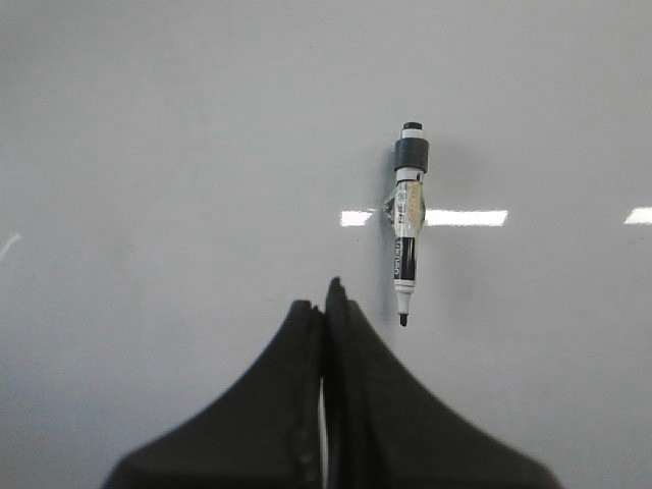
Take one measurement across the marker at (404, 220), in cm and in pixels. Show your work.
True span: about 12.7 cm
Edge pixels: (399, 313), (410, 122)
Apparent span = sqrt((410 - 399)^2 + (313 - 122)^2) = 191 px
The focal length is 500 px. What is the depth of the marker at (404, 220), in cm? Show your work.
Depth = focal length * true span / apparent span = 500 * 12.7 / 191 = 33.2 cm
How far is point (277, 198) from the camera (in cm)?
35.8
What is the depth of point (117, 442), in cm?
34.3
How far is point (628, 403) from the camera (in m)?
0.35
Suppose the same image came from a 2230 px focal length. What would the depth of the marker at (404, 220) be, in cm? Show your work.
Depth = focal length * true span / apparent span = 2230 * 12.7 / 191 = 148.3 cm
